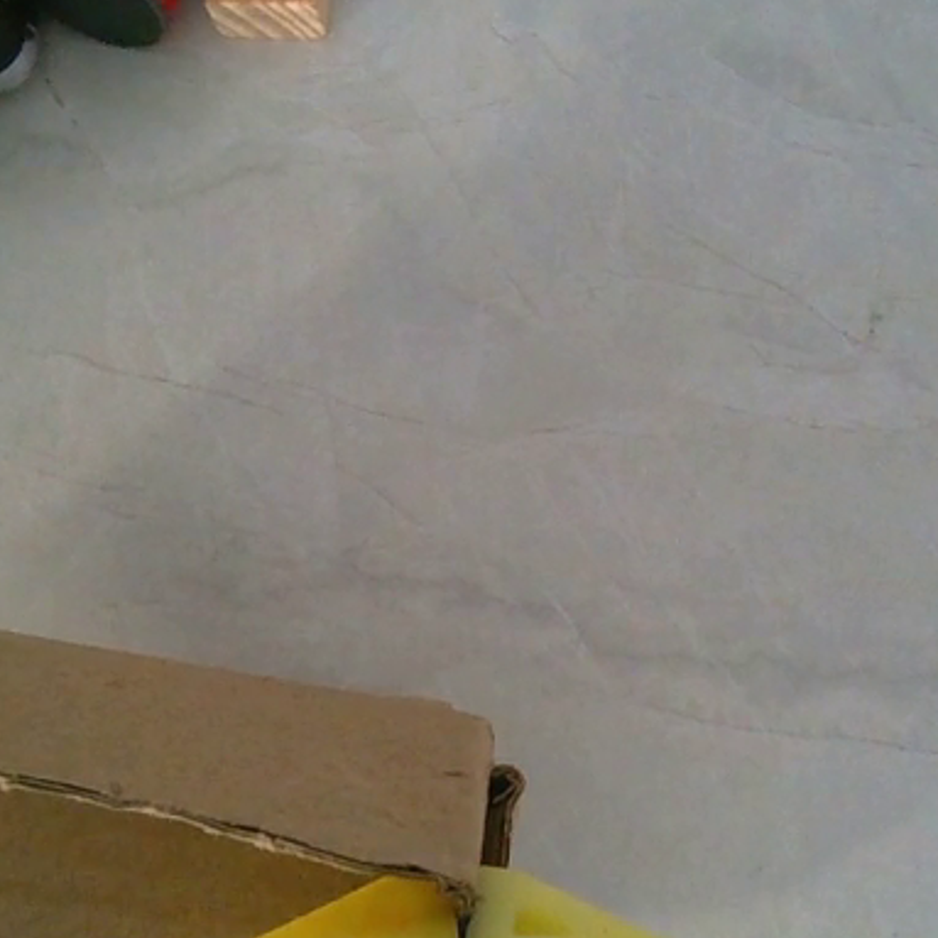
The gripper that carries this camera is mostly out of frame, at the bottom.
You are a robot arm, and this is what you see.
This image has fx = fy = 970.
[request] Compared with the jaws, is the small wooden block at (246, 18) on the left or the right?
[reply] left
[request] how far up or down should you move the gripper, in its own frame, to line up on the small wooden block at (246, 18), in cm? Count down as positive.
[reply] -9.0
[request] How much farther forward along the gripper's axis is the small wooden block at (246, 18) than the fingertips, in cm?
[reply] 21.8
